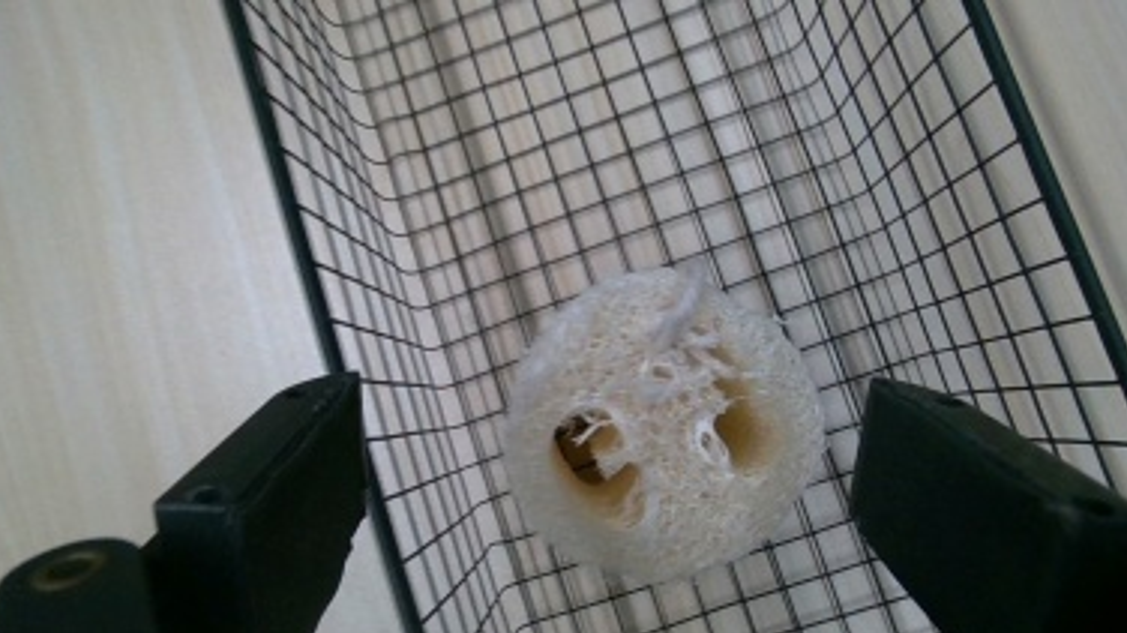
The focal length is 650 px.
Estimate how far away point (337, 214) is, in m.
0.22
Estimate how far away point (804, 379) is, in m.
0.12
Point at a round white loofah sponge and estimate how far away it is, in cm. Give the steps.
Location: (666, 424)
Endpoints: (516, 497), (797, 356)
Span in pixels = √((797 - 516)² + (497 - 356)²) = 314 px
Actual span ≈ 6.1 cm
Depth = focal length × actual span / span in pixels = 650 × 6.1 / 314 = 12.6 cm
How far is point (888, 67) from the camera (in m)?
0.20
